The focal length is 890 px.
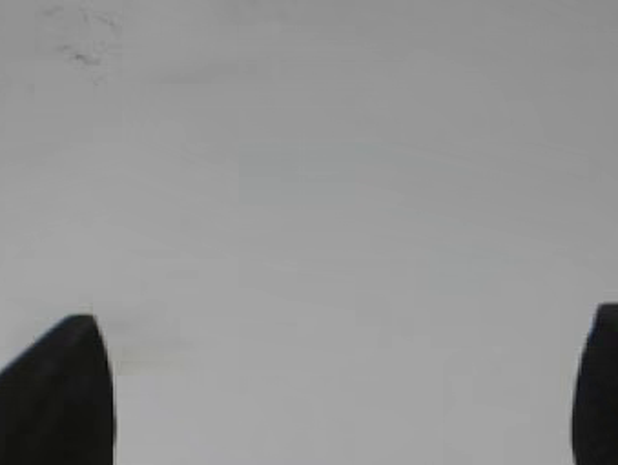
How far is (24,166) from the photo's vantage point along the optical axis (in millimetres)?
399

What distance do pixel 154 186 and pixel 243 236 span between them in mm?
48

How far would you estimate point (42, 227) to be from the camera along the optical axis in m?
0.381

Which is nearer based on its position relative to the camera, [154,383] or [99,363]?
[99,363]

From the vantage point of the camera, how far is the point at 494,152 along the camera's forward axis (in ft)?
1.322

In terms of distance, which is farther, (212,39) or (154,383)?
(212,39)

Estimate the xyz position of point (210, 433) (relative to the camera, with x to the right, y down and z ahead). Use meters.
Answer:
(-0.035, 0.072, 0.329)

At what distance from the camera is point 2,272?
368mm

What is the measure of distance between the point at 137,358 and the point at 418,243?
0.122m

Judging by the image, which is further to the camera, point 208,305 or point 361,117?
point 361,117

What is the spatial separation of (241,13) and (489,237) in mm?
179

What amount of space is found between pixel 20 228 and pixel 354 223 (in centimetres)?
13.9

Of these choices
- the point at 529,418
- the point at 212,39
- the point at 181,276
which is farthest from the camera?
the point at 212,39

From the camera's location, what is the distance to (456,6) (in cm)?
45.9

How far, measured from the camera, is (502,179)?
1.293ft

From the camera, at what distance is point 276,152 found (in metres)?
0.404

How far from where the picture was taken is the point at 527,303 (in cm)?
35.8

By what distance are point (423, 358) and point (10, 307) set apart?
0.162 meters

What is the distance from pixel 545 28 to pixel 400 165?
0.121m

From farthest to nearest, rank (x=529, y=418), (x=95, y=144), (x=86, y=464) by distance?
1. (x=95, y=144)
2. (x=529, y=418)
3. (x=86, y=464)

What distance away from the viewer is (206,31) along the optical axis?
0.449 metres

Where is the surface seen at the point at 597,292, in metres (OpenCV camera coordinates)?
(0.117, 0.025, 0.360)

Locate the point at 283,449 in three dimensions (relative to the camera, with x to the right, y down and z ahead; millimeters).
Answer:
(-9, 78, 325)
